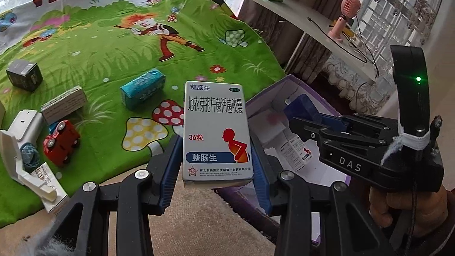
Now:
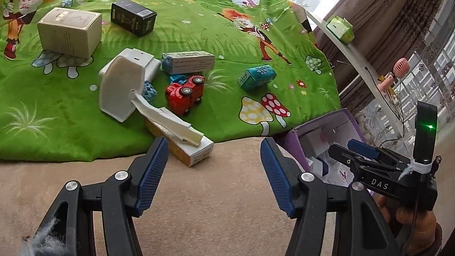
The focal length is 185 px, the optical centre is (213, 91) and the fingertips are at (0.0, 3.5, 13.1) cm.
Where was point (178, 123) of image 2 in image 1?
[34, 184]
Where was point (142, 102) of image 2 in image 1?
[16, 170]
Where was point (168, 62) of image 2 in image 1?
[44, 115]
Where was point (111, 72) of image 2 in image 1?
[3, 145]
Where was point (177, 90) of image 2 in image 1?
[47, 144]
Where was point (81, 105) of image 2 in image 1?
[0, 177]
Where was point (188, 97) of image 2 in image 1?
[56, 147]
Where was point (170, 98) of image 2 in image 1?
[45, 153]
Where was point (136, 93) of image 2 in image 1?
[17, 160]
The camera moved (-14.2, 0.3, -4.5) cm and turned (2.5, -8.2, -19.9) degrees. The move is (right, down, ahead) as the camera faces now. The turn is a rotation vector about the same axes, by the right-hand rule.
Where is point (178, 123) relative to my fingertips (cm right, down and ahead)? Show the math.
In image 1: (34, 184)
Lens distortion: too large to triangulate
Estimated depth ≈ 15.6 cm
Right of the camera ≈ -3.1 cm
Down from the camera ≈ 2.8 cm
Offset = (right, down, depth) − fingertips = (-3.1, 2.8, 15.6) − (0.0, 3.5, 13.1) = (-3.1, -0.7, 2.5) cm
Is that point where the fingertips would close? no
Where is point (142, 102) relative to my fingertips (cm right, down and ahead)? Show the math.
In image 1: (16, 170)
Lens distortion: too large to triangulate
Estimated depth ≈ 16.7 cm
Right of the camera ≈ -6.8 cm
Down from the camera ≈ 1.1 cm
Offset = (right, down, depth) − fingertips = (-6.8, 1.1, 16.7) − (0.0, 3.5, 13.1) = (-6.8, -2.4, 3.6) cm
Is that point where the fingertips would close? no
